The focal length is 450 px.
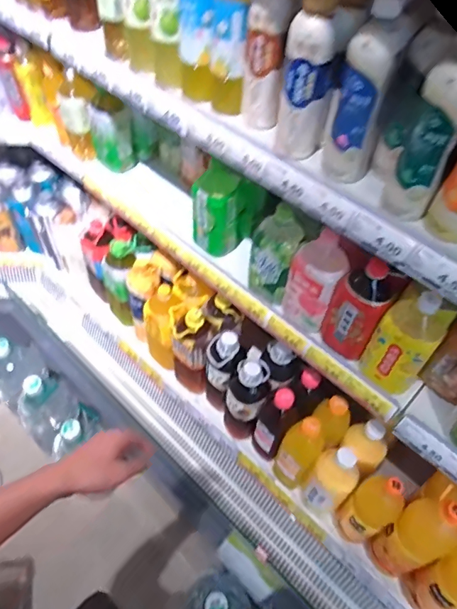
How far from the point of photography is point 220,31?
645 mm

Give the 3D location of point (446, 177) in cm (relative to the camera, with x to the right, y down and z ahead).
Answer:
(25.8, -15.1, 52.7)

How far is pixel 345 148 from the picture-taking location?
0.595m

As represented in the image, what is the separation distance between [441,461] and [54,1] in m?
1.167

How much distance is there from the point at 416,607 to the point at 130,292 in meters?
0.992

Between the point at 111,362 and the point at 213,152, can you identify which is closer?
the point at 213,152

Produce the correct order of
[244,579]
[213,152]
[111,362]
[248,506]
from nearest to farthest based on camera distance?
[213,152] < [244,579] < [248,506] < [111,362]

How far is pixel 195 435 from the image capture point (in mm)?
1262

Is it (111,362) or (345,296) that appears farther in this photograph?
(111,362)

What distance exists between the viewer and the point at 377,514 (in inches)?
35.47

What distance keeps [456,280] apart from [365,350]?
265mm

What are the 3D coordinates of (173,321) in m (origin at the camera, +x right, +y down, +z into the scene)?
(-0.140, 0.044, 1.135)

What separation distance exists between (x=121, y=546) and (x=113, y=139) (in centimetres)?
122.6

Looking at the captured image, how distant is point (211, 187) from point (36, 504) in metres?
0.634

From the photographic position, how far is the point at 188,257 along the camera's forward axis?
1022mm

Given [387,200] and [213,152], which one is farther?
[213,152]

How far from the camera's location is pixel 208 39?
2.261ft

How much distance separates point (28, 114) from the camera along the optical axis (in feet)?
4.363

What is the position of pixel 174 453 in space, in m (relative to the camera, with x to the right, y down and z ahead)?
(-0.159, 0.442, 1.325)

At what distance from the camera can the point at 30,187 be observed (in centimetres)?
141.4

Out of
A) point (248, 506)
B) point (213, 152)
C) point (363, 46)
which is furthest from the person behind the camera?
point (248, 506)

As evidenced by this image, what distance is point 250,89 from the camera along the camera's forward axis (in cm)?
68.0

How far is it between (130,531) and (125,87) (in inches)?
51.17
